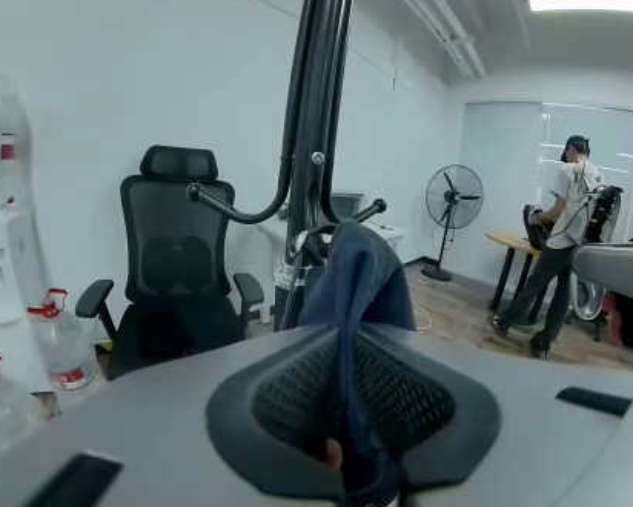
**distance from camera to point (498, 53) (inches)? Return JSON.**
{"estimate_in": 76.5}

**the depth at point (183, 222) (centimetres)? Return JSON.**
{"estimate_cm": 108.3}

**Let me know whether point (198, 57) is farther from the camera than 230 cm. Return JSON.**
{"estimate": false}

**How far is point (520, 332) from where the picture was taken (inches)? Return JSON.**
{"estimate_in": 67.5}

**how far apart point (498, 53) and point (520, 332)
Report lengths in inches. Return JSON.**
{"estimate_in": 146.3}

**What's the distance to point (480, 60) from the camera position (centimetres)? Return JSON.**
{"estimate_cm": 188.6}

